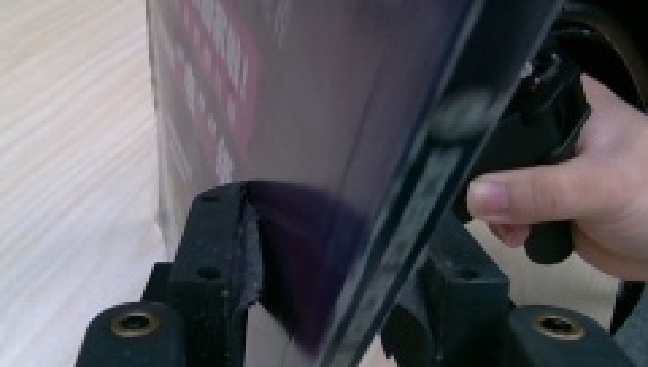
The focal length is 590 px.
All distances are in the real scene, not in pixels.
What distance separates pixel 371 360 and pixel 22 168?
0.756 ft

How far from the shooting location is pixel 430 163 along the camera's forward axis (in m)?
0.055

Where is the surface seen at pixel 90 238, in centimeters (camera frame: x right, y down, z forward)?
(-13.0, 3.1, 31.4)

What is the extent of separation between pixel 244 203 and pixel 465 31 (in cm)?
6.4

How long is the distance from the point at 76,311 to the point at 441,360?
0.251 meters

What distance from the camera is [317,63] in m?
0.070

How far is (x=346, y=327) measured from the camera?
71 millimetres

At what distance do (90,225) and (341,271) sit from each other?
28.6cm

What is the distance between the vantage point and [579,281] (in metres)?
0.371

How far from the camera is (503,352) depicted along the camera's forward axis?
0.075 metres

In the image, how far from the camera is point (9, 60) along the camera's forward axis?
1.293ft

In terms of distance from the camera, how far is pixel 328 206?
70mm

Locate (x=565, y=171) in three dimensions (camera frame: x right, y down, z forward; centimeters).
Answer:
(9.3, -0.4, 23.8)

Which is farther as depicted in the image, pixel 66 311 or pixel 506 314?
pixel 66 311

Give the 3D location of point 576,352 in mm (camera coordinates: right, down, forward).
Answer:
(29, 19, 69)

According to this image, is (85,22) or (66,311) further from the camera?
(85,22)

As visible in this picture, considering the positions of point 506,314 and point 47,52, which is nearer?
point 506,314

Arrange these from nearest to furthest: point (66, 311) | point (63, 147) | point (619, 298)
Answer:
point (66, 311) → point (63, 147) → point (619, 298)

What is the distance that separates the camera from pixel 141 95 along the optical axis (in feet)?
1.310

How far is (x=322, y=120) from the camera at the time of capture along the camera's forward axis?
70 mm

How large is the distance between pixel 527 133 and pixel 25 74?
32.8cm

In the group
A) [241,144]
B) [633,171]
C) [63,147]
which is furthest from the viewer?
[63,147]

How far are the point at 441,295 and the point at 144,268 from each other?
258mm
